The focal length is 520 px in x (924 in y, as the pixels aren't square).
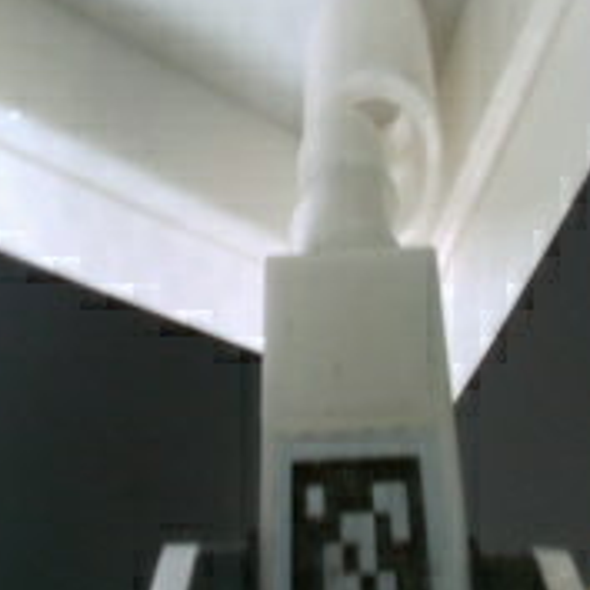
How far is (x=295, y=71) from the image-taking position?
14.3 centimetres

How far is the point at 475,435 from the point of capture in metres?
0.219

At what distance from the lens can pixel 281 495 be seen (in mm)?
74

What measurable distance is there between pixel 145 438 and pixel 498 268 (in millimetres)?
153

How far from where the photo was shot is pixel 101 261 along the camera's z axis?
0.141m

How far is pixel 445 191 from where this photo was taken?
0.428 feet

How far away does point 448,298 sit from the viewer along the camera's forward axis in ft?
0.464

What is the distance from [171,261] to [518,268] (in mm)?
91

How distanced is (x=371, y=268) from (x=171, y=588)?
4.0 cm

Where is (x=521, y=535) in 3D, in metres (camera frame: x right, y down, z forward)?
(0.112, 0.067, 0.253)

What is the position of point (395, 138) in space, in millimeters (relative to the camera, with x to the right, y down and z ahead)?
(26, -23, 134)

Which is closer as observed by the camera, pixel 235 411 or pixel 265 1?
pixel 265 1

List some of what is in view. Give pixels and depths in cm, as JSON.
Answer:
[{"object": "panel", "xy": [148, 138], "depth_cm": 13.2}, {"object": "leg", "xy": [361, 371], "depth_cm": 7.7}]

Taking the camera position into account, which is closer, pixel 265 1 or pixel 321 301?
pixel 321 301

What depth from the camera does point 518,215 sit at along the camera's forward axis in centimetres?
12.7

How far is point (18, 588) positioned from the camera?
0.291 m

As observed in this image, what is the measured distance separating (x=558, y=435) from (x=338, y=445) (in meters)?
0.178

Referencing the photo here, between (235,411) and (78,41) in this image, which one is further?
(235,411)
